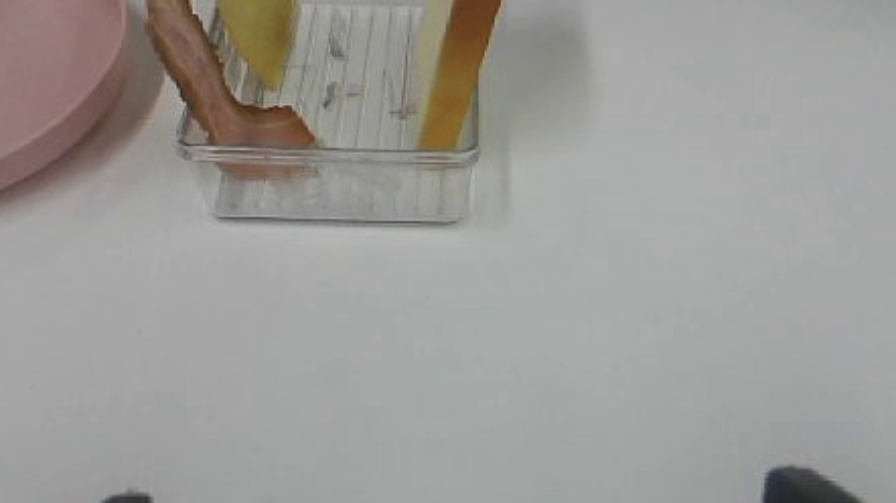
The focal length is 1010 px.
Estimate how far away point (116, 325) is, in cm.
43.6
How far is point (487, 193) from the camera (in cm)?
48.7
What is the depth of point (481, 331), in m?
0.43
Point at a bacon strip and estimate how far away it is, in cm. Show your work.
Position in the image: (177, 35)
Edge pixels: (148, 11), (271, 146)
Span in the image = sqrt((271 - 148)^2 + (146 - 11)^2) = 183 px
True span: about 7.7 cm
Distance from the camera = focal length * true span / span in the image = 1010 * 7.7 / 183 = 42.5 cm
